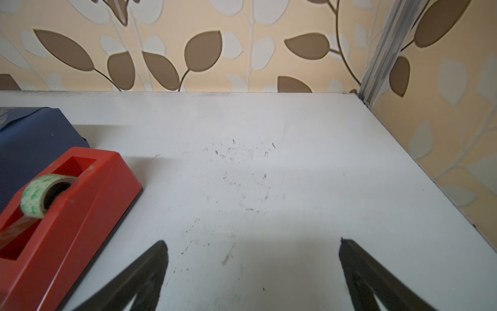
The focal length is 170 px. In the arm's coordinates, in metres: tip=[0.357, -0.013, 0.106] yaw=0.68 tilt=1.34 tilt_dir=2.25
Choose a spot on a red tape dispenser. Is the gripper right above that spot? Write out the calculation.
Red tape dispenser: at (62, 215)
Spot straight below the gripper: (253, 300)
Error right in the image ≈ -0.163 m
Error up in the image ≈ 0.039 m
Image right, in the arm's axes = (cos(yaw), sin(yaw)) = (cos(0.68), sin(0.68)) = (0.778, 0.629)
Image up, in the arm's axes = (-sin(yaw), cos(yaw)) = (-0.629, 0.778)
Move = error right × image right + error up × image up = -0.163 × (0.778, 0.629) + 0.039 × (-0.629, 0.778) = (-0.151, -0.072) m
Goal = tip + move = (0.357, -0.013) + (-0.151, -0.072) = (0.206, -0.085) m
Distance to move = √((-0.151)² + (-0.072)²) = 0.167 m
Lined up (within 0.02 m)? 0.167 ≥ 0.02, so no
